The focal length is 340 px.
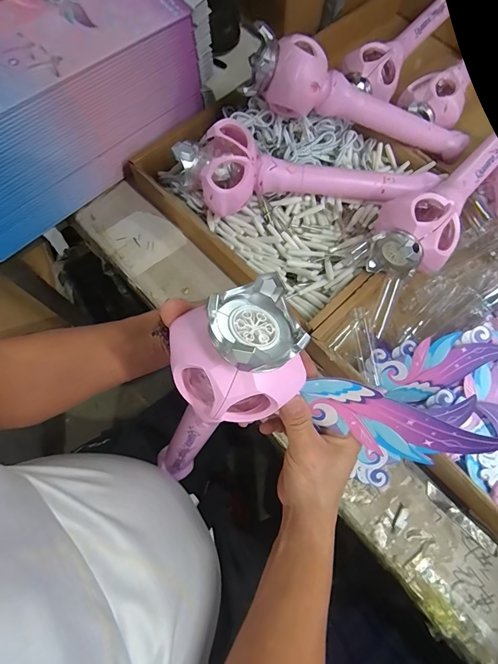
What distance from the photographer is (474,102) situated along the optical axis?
2.062 feet

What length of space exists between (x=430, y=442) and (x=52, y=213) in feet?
1.855

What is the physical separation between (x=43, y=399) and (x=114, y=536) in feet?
0.484

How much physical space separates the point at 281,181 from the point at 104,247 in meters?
0.286

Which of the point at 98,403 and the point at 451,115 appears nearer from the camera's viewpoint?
the point at 451,115

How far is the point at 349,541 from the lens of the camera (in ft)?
2.040

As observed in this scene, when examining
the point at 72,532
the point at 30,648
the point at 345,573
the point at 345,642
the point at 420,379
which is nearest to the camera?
the point at 30,648

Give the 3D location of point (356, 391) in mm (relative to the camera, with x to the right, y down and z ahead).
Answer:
(81, 45, 258)

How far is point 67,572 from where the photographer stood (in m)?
0.208

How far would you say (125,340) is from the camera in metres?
0.338

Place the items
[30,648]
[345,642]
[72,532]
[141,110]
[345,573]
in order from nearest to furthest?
[30,648] → [72,532] → [141,110] → [345,642] → [345,573]

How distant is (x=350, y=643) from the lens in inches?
31.23

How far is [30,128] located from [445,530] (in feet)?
2.278

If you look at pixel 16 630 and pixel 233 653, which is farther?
pixel 233 653

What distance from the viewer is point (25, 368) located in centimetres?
31.4

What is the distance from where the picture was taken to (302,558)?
0.269m

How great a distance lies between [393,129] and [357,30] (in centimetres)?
37.5

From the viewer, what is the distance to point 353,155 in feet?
1.789

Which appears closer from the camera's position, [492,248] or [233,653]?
[233,653]

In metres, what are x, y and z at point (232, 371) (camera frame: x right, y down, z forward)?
(-0.011, 0.027, 0.229)

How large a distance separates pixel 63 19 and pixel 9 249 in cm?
30.2

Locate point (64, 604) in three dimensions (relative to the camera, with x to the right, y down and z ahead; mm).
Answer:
(-104, 154, 192)

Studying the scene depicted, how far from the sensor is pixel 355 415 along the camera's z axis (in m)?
0.272
